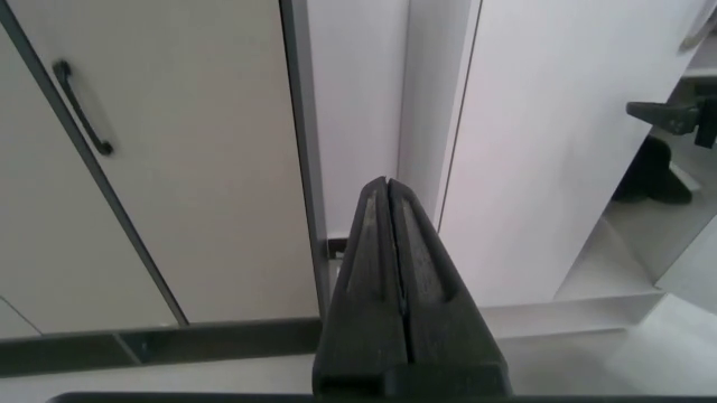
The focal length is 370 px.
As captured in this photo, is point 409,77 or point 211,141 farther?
point 409,77

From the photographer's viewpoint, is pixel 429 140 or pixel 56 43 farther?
pixel 429 140

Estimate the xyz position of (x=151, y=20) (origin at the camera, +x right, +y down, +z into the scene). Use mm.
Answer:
(-182, -165, 321)

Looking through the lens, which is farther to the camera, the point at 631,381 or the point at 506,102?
the point at 631,381

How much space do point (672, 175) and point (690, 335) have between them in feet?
1.32

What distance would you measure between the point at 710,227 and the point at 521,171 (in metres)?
0.38

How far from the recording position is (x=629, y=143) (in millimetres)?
457

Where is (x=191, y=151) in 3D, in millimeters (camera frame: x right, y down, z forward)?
(-184, -61, 403)

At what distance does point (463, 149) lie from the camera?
44.2 cm

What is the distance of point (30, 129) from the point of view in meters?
0.37

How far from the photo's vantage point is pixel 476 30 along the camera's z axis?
1.210ft

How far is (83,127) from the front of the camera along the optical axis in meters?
0.38

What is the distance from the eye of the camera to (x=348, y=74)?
2.039 ft

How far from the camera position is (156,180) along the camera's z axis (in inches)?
16.65

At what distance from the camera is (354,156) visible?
73.0cm

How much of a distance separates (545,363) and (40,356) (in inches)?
36.68

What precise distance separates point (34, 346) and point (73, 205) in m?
0.38

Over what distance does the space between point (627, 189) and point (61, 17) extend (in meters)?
0.75

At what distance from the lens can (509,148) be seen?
443 millimetres

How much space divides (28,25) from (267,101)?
0.685 ft

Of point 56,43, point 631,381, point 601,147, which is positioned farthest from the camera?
point 631,381

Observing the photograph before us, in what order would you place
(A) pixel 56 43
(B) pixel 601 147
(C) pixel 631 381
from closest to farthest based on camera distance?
(A) pixel 56 43 < (B) pixel 601 147 < (C) pixel 631 381

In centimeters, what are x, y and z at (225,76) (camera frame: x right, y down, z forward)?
(-12.9, -12.7, 35.5)
